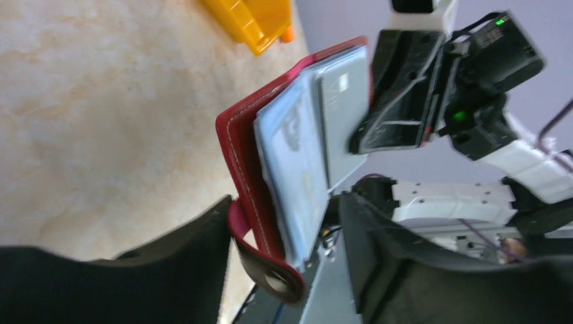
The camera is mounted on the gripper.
Q: Determine whether point [47, 104] or point [373, 177] is closer to the camera.
A: Closer: point [47, 104]
Q: How much more remote from the camera is point [215, 35] than the cards seen at [297, 155]?
A: Something like 20.8 cm.
Q: How far into the scene is point [202, 141], counting from the camera?
A: 31.1 cm.
Q: depth from camera for point [490, 187]
A: The depth is 50.3 cm.
Q: distance camera point [22, 188]
A: The camera is 16.2 cm from point [22, 188].
Q: how far away is point [309, 123] from the camera in this shot
A: The camera is 17.5 cm from point [309, 123].
